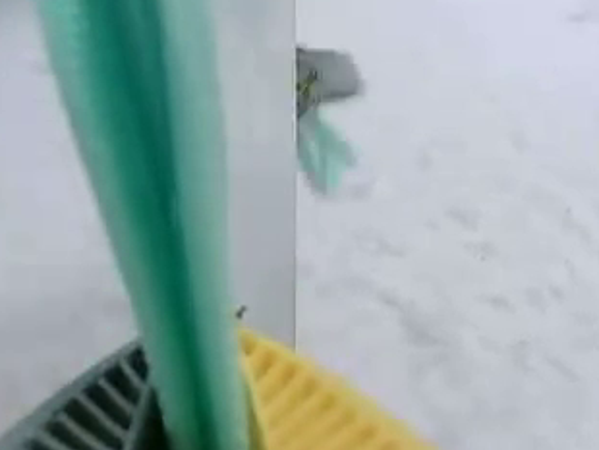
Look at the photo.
Compute the depth of point (420, 99) in camera coordinates. A rough figure will do. Tell me briefly.
41 cm.
How far away does point (574, 196) sit from the point where this was shot? A rough figure will do. Tell me briefly.
Close to 37 cm.
How far into the scene is point (35, 300), counting from the camera? A rough figure will do. Answer in a sentence.
I'd say 33 cm.
Which is closer: point (561, 292), point (207, 306)? Answer in a sentence.
Point (207, 306) is closer.
